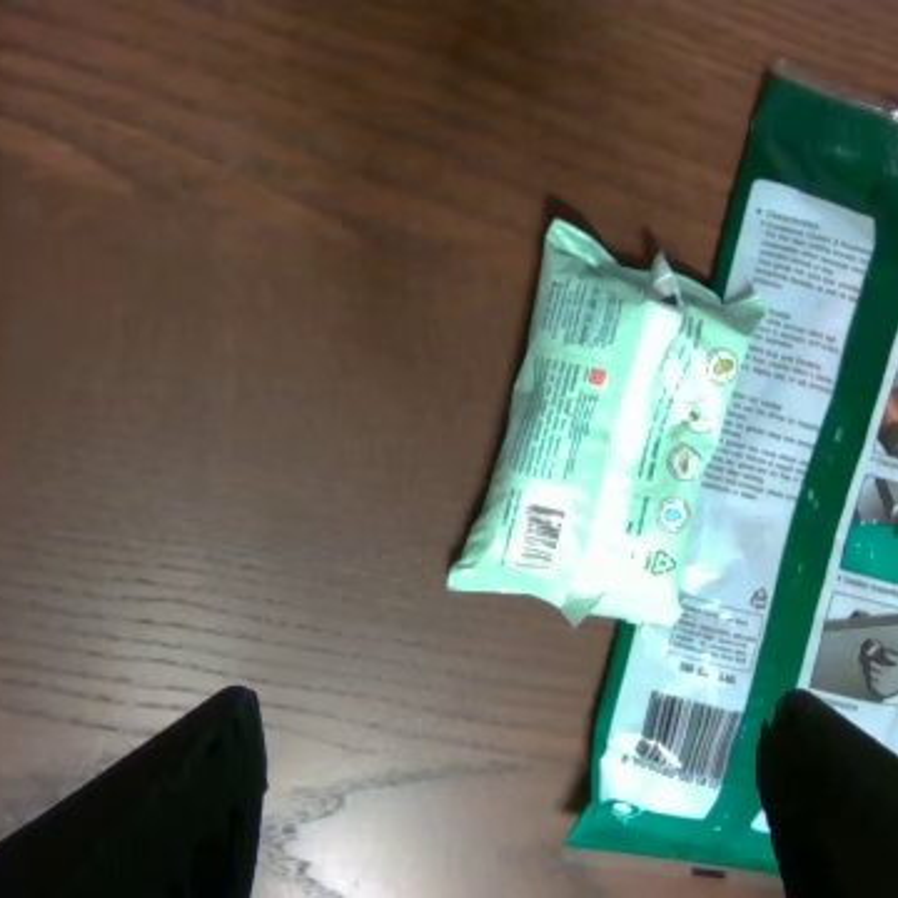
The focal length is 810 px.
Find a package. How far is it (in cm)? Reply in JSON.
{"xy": [582, 532], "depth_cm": 28.0}
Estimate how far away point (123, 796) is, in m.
0.067
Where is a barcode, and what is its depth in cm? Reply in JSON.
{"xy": [687, 732], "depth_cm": 30.4}
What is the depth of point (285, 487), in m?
0.280
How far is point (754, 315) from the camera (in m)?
0.292
